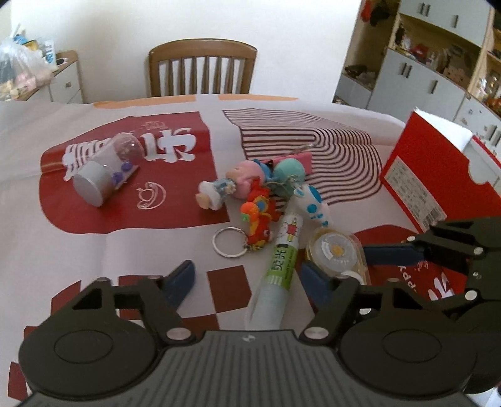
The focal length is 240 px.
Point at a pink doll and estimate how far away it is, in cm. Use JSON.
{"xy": [211, 195], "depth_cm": 18.2}
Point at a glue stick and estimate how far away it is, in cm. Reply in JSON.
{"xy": [268, 301], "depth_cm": 14.0}
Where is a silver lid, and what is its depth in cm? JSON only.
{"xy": [93, 182], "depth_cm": 15.6}
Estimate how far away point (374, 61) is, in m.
2.092
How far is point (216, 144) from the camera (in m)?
0.258
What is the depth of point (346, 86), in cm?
239.7
